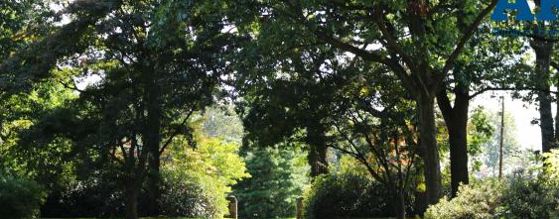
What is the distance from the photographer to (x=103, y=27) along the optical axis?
19.6m

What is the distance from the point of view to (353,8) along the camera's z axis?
14738 millimetres

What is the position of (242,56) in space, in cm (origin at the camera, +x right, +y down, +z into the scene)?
(-96, -137, 1696)

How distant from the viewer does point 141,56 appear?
21.6 m

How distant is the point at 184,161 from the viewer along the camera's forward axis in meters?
31.2

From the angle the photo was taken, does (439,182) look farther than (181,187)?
No

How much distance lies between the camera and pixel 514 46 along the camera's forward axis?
18.2 m

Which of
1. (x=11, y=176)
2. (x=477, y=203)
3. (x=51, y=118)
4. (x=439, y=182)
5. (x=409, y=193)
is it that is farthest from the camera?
(x=409, y=193)

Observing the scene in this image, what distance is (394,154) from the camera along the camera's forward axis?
2544 cm

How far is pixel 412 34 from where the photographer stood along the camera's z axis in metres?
15.1

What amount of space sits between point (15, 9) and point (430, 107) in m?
23.1

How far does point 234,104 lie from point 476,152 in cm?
1073

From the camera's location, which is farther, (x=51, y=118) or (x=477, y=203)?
(x=51, y=118)

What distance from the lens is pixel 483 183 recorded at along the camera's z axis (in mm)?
11304

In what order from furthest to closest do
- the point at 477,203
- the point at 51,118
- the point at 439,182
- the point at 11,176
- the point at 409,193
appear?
the point at 409,193 > the point at 11,176 > the point at 51,118 > the point at 439,182 > the point at 477,203

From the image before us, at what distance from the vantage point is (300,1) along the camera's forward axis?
14.3m

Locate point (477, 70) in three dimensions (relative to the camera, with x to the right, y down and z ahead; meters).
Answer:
(5.28, -1.04, 17.50)

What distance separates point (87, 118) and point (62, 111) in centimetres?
87

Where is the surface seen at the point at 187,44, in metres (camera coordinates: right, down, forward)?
(-2.94, -2.09, 20.77)

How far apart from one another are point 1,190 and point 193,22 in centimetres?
902

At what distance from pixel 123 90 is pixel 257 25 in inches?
223

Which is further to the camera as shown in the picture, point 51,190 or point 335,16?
point 51,190

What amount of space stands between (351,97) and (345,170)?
25.5 ft
